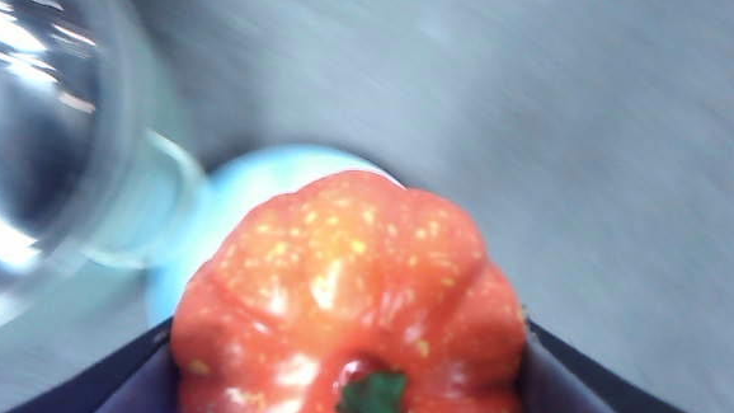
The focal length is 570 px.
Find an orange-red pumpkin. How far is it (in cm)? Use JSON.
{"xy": [347, 336], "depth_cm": 10.0}
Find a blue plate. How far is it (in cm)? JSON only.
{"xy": [230, 188], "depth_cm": 39.5}
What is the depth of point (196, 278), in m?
0.114
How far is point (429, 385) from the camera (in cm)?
10.4
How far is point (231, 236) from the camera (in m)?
0.114
